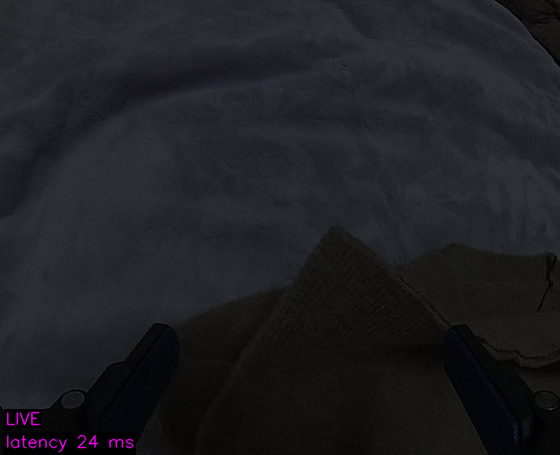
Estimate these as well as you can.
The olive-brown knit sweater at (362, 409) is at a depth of 153 millimeters.
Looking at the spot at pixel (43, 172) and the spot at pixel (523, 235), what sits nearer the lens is the spot at pixel (43, 172).
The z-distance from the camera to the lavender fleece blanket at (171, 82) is 229 millimeters.
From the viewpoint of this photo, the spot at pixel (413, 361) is 162 millimeters away.
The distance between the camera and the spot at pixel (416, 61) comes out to 251 millimeters.
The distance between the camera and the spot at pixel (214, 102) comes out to 224 millimeters.
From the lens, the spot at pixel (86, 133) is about 211 millimeters away.
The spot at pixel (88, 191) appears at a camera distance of 195 millimeters.
